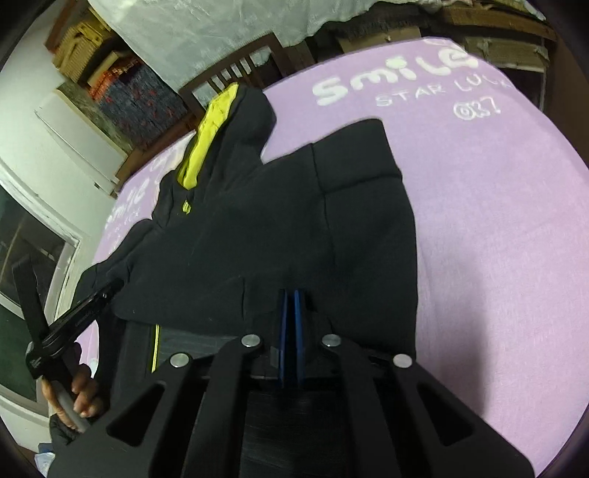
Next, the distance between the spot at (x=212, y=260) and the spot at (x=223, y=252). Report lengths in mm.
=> 11 millimeters.
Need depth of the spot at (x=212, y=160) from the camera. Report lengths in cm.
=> 22.8 centimeters.
